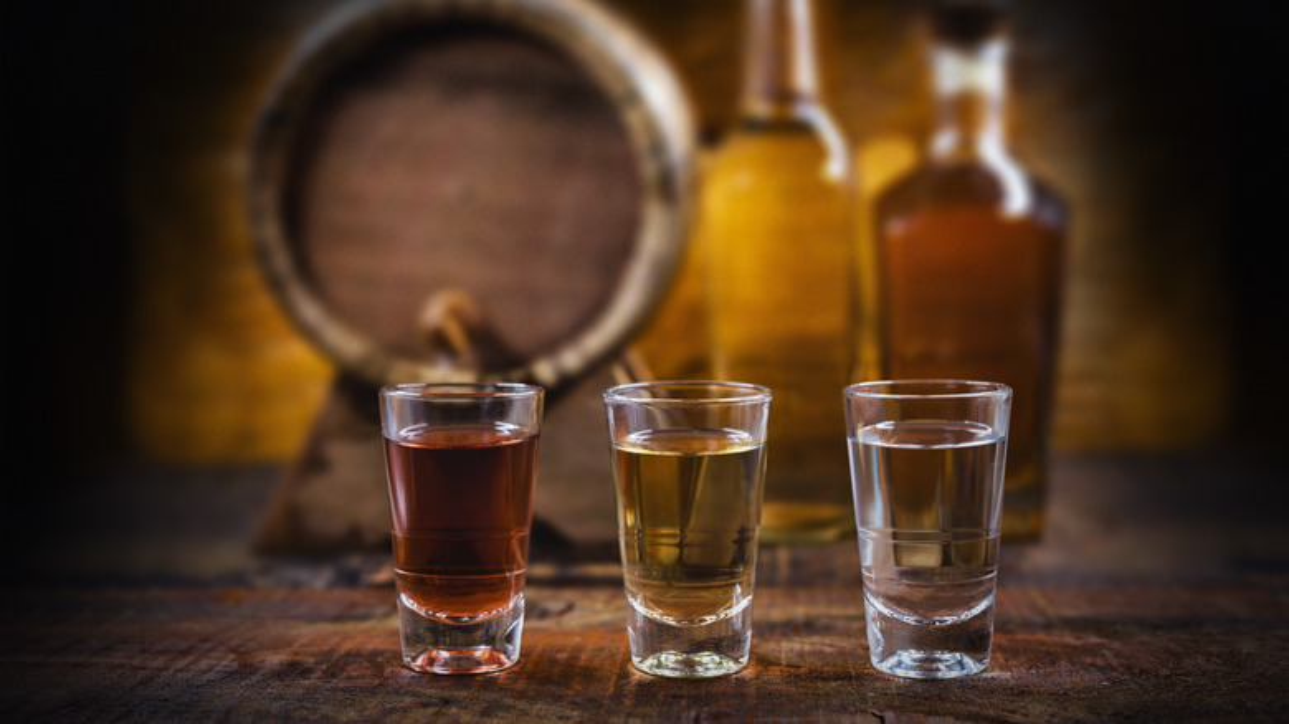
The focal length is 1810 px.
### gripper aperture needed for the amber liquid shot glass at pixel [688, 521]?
Just about 1.6 inches.

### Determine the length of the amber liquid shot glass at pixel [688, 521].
It's about 3.3 inches long.

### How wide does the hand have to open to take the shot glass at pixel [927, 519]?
1.6 inches wide.

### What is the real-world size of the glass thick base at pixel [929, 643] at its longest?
Estimated 1.4 inches.

